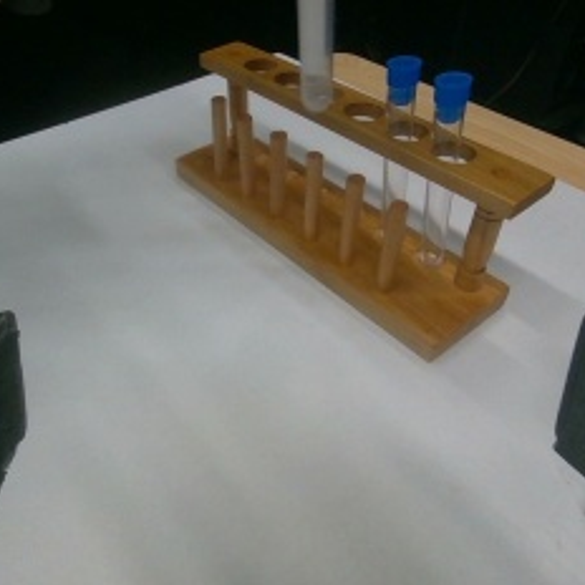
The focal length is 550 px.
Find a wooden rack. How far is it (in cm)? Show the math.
Pixel: (351, 245)
Opposite edges: (311, 273), (382, 109)
Size in pixels = sqrt((382 - 311)**2 + (273 - 109)**2) = 179 px
True size ~ 10.2 cm
Depth = focal length * true size / size in pixels = 550 * 10.2 / 179 = 31.3 cm
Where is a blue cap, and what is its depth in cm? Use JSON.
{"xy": [452, 81], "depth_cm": 25.5}
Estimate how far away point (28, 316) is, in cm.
32.4
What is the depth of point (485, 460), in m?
0.248
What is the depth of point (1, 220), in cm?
39.5
